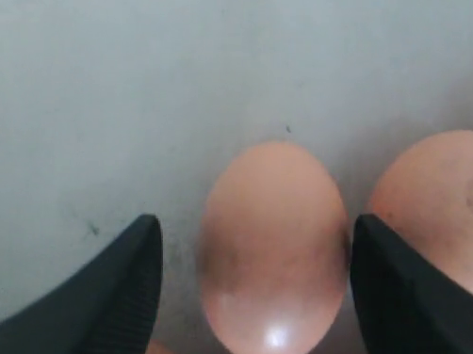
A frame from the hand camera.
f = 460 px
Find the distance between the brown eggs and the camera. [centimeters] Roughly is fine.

Roughly 11 centimeters.

